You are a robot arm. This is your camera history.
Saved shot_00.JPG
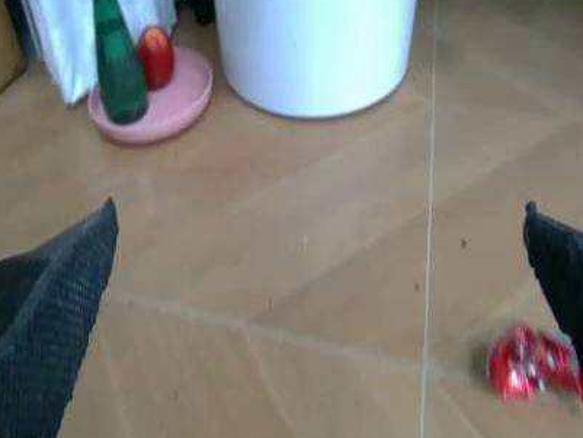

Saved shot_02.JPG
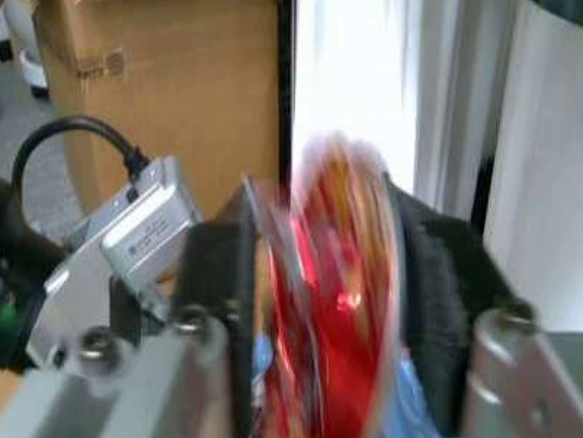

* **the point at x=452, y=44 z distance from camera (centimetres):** 66.4
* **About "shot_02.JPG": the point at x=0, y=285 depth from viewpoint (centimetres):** 22.6
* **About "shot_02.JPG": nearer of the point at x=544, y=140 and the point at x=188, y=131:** point at x=544, y=140
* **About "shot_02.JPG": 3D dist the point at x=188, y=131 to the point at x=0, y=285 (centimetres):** 56.0
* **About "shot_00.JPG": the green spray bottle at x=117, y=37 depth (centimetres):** 71.9
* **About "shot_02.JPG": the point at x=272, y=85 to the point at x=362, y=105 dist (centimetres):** 22.0
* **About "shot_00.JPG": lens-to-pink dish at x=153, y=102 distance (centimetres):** 80.2
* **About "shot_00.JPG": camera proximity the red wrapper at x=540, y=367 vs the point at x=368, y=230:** red wrapper at x=540, y=367
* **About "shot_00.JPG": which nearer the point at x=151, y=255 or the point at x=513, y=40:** point at x=151, y=255
